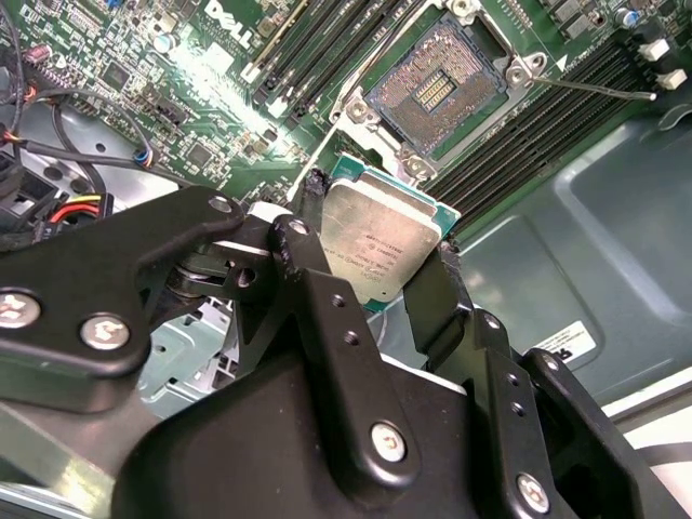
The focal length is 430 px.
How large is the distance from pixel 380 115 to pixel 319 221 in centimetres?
13.2

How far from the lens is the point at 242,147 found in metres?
0.254

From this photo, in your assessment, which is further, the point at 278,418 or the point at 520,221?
the point at 520,221

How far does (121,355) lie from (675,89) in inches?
11.24

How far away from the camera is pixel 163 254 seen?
0.084 m

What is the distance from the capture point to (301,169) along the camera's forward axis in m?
0.261

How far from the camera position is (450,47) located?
217 mm

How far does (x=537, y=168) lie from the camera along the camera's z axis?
0.257 meters

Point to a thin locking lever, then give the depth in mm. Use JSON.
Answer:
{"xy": [595, 88], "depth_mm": 225}

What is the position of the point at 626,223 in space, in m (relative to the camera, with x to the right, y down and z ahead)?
(0.138, -0.017, 0.207)

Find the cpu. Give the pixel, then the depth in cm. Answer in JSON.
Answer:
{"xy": [378, 243], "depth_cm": 14.7}

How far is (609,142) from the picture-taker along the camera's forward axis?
24.5cm

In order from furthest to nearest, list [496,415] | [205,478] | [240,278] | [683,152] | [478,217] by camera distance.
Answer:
[478,217], [683,152], [240,278], [496,415], [205,478]

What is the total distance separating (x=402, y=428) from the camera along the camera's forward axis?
0.219 ft

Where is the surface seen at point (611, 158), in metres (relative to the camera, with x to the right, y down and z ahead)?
(0.151, -0.056, 0.240)

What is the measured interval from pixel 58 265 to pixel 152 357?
7.52 inches

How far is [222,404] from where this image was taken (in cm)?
6.4

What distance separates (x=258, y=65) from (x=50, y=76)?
114 mm

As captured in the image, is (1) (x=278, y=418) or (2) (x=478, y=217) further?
(2) (x=478, y=217)
